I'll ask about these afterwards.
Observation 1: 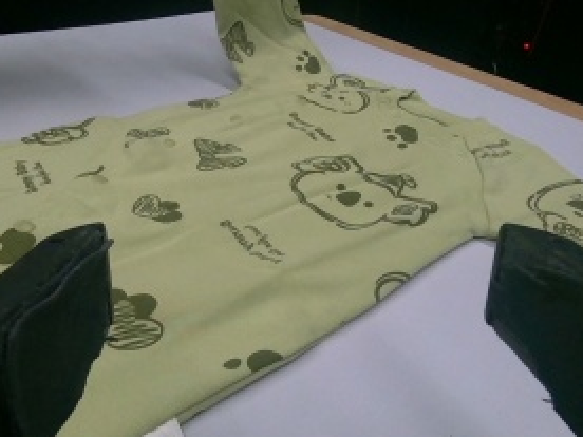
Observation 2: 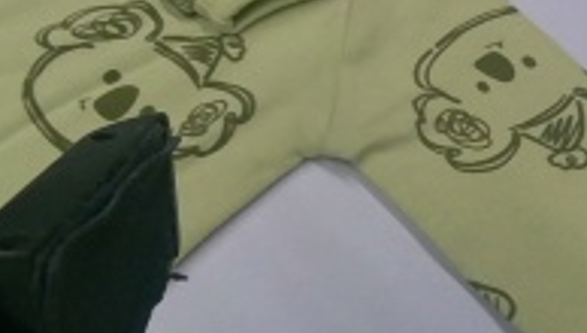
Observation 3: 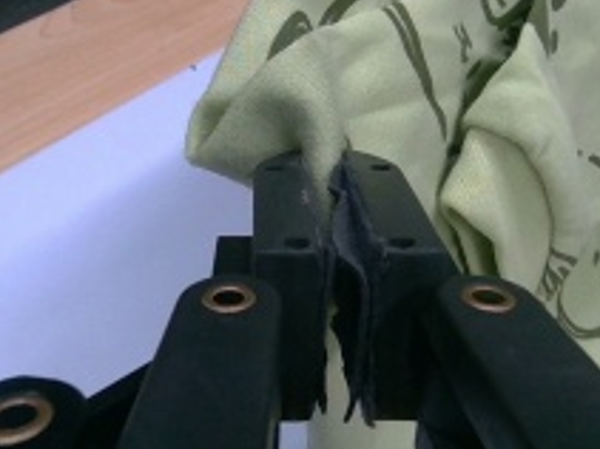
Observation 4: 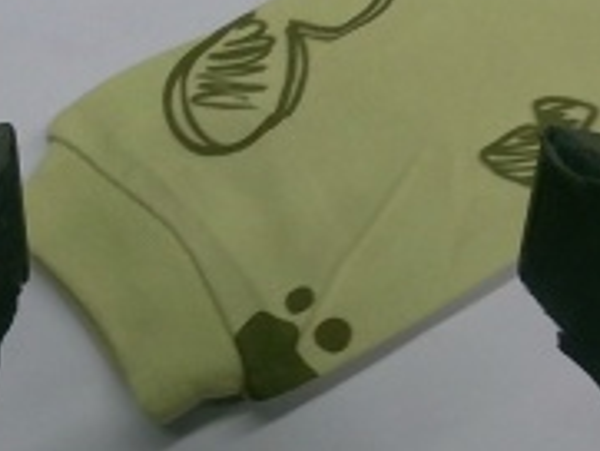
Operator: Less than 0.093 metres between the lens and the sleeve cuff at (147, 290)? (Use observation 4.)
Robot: No.
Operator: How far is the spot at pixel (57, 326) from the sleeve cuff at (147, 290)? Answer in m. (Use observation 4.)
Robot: 0.021
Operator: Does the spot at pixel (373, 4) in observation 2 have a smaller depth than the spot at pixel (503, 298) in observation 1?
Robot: No.
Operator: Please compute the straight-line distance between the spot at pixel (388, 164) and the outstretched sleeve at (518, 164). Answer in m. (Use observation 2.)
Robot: 0.046
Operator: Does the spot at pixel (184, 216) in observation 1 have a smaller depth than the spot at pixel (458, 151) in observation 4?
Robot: No.
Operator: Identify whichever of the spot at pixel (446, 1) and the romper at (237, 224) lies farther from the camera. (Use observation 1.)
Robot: spot at pixel (446, 1)
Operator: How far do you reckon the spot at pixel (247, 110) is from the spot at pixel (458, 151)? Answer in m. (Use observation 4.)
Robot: 0.052
